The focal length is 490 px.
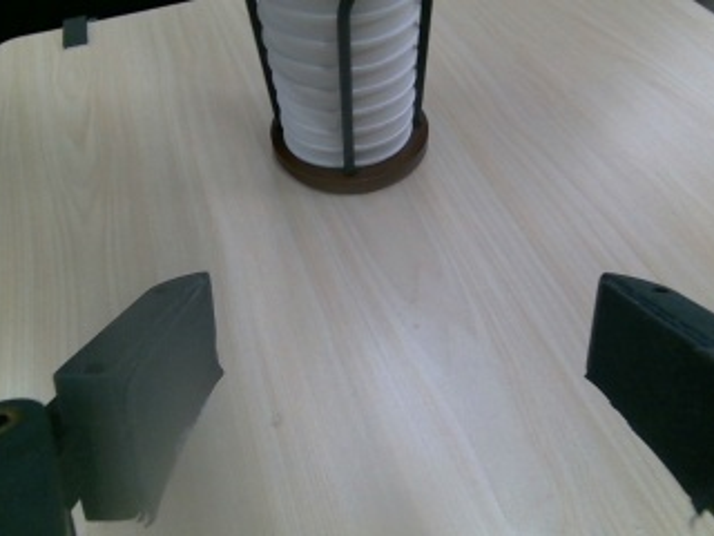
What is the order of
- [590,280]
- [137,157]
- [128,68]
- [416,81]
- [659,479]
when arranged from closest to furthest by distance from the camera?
[659,479]
[590,280]
[416,81]
[137,157]
[128,68]

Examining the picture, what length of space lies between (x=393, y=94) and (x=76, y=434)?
24.9 centimetres

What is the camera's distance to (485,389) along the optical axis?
23.7cm

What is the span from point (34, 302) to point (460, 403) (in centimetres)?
23.9

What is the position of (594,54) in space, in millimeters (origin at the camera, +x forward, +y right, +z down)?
(389, 192, -172)

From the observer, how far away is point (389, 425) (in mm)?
229

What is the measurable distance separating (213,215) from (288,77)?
0.10 meters

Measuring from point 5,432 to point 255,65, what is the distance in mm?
384

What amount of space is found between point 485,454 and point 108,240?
0.808 feet

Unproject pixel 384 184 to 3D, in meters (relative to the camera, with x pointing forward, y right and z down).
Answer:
(0.309, 0.018, -0.053)

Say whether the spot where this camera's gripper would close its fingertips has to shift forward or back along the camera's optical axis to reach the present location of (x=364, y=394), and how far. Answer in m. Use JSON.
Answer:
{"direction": "forward", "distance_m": 0.125}

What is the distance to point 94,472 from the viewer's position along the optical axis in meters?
0.07

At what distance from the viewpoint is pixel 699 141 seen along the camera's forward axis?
1.079 ft

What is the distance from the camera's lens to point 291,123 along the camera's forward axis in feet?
0.97

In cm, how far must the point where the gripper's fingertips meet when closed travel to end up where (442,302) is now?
15.8

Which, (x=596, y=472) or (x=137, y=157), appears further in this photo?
(x=137, y=157)

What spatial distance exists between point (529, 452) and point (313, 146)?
0.670 feet

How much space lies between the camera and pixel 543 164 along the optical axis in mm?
321

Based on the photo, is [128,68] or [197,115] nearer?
[197,115]

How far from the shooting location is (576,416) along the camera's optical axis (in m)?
0.23

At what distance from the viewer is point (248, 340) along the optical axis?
0.837ft

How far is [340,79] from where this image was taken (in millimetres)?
251

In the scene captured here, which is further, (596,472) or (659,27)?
(659,27)

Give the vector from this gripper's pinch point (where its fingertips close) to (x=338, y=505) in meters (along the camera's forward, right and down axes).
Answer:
(0.098, -0.017, 0.097)

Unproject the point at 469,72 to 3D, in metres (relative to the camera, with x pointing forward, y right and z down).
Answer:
(0.379, 0.089, -0.153)

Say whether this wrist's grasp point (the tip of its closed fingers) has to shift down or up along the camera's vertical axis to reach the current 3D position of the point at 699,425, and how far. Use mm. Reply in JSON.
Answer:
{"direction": "down", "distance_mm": 17}

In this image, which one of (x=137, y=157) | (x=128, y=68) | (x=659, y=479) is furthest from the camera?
(x=128, y=68)
